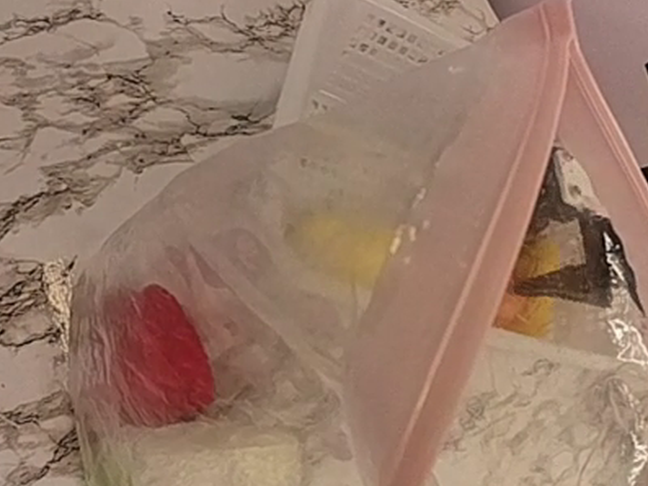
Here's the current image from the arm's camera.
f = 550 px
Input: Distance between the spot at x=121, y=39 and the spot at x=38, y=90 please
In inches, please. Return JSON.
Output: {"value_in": 3.4}
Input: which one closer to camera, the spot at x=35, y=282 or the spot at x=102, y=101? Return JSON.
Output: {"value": "spot at x=35, y=282"}
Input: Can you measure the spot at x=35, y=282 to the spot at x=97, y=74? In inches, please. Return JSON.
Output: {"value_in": 6.9}
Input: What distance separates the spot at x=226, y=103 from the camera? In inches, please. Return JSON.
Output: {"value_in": 17.6}
